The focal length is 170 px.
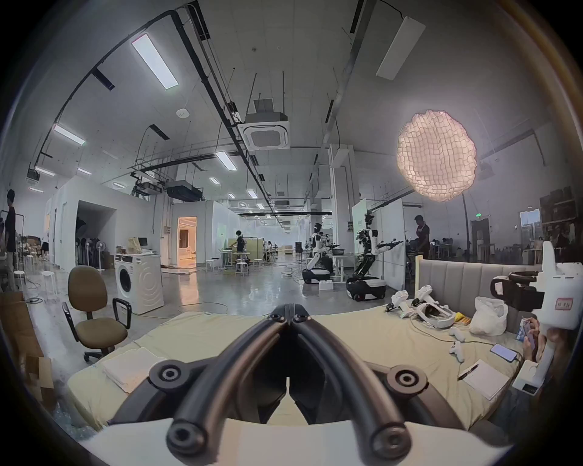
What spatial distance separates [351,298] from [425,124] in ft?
9.278

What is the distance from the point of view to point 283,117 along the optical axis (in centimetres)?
295.1

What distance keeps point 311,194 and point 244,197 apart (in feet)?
10.601

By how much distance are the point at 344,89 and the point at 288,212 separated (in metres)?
5.618

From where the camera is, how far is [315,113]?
4.682 metres

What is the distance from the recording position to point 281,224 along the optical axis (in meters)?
7.586

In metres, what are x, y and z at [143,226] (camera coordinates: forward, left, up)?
(5.394, 6.138, 0.285)

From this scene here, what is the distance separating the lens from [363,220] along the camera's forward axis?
390.1 cm

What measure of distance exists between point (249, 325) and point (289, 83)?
526.5cm

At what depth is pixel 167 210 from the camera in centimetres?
626.4

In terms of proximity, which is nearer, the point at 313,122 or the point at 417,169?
the point at 417,169

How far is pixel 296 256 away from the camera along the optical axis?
7211 millimetres

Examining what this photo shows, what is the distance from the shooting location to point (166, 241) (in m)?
6.182

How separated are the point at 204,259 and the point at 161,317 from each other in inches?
199.43

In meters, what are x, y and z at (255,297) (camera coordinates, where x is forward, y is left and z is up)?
(3.211, 0.724, -1.258)

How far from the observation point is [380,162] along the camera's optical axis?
6874 millimetres

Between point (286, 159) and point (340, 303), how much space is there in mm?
6746

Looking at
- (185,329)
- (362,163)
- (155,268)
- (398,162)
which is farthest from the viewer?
(362,163)

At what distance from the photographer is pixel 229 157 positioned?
4198 millimetres

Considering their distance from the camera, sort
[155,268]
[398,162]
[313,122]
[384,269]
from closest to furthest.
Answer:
[398,162] → [155,268] → [384,269] → [313,122]

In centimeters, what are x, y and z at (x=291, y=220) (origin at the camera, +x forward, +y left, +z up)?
(771.8, 4.9, 61.0)

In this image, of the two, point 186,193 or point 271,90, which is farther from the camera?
point 186,193

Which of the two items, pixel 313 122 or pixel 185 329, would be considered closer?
pixel 185 329
